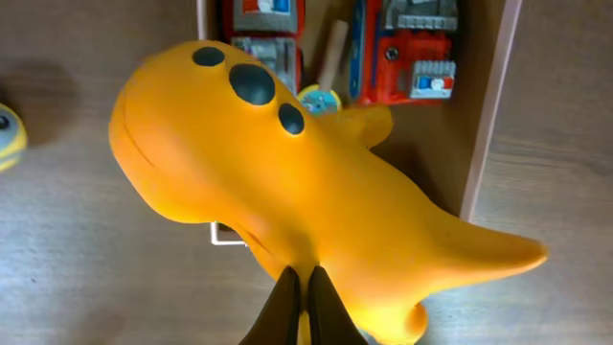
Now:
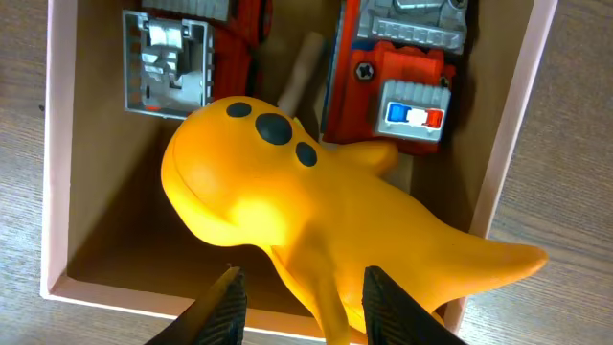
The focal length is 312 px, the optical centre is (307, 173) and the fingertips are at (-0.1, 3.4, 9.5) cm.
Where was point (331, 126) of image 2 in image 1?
[364, 93]
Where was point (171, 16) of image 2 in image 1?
[262, 35]
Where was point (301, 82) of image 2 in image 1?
[335, 61]
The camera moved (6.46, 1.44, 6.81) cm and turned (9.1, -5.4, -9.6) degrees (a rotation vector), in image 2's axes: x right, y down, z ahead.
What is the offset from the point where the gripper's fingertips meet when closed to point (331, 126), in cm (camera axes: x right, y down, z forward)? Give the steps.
Match in image 1: (364, 93)
Lens distortion: small
Without the rotation = (364, 93) rotated by (-9.1, 5.4, 9.6) degrees = (402, 156)
Disparity in x = 402 - 331 = 71 px
Pixels from centre = 402 - 307 = 95 px
Depth = (focal length · move right - pixels from centre · move ahead) / disparity = (312 · 6.46 - 95 · 6.81) / 71 = (2015.52 - 646.95) / 71 = 1368.57 / 71 = 19.3 cm
Right of the camera = (x - centre x) · depth / focal length = (331 - 307) · 19.3 / 312 = 1.5 cm
Down from the camera = (y - centre y) · depth / focal length = (126 - 173) · 19.3 / 312 = -2.9 cm
Offset = (right, down, depth) - fingertips = (1.5, -2.9, 19.3) - (-0.1, 3.4, 9.5) = (1.6, -6.3, 9.8) cm
Would the fingertips close on that exact spot? no
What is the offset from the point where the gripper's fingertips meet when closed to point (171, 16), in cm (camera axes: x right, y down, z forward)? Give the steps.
Match in image 1: (262, 35)
Lens distortion: small
Without the rotation = (262, 35) rotated by (-9.1, 5.4, 9.6) degrees = (311, 88)
Disparity in x = 311 - 171 = 140 px
Pixels from centre = 311 - 307 = 4 px
Depth = (focal length · move right - pixels from centre · move ahead) / disparity = (312 · 6.46 - 4 · 6.81) / 140 = (2015.52 - 27.24) / 140 = 1988.28 / 140 = 14.2 cm
Right of the camera = (x - centre x) · depth / focal length = (171 - 307) · 14.2 / 312 = -6.2 cm
Down from the camera = (y - centre y) · depth / focal length = (16 - 173) · 14.2 / 312 = -7.1 cm
Offset = (right, down, depth) - fingertips = (-6.2, -7.1, 14.2) - (-0.1, 3.4, 9.5) = (-6.1, -10.5, 4.7) cm
Would the fingertips close on that exact spot? no
